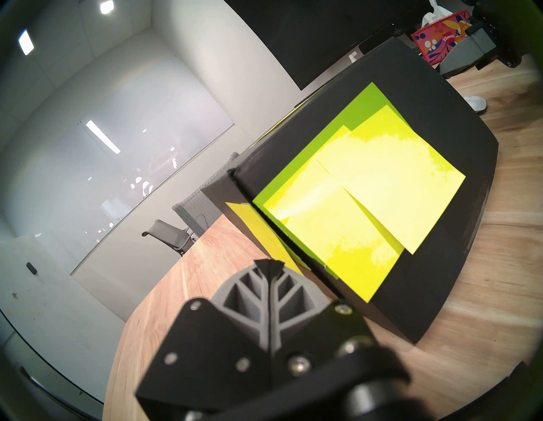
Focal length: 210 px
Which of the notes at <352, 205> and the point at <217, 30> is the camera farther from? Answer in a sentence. The point at <217, 30> is the more distant one.
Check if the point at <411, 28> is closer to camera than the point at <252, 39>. yes
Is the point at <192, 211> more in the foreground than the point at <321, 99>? no
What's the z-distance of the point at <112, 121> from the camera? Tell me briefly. 213.9 centimeters or so.
